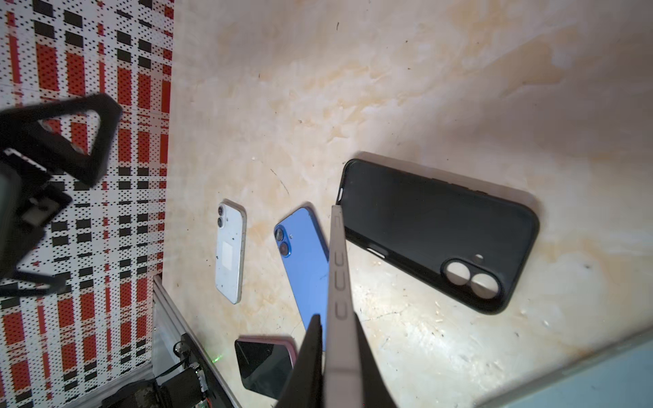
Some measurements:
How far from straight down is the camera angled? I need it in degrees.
39
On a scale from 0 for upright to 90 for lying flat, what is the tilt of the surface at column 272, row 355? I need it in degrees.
88
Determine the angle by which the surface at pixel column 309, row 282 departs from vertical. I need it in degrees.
89
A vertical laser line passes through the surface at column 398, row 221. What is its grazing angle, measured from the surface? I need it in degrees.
85
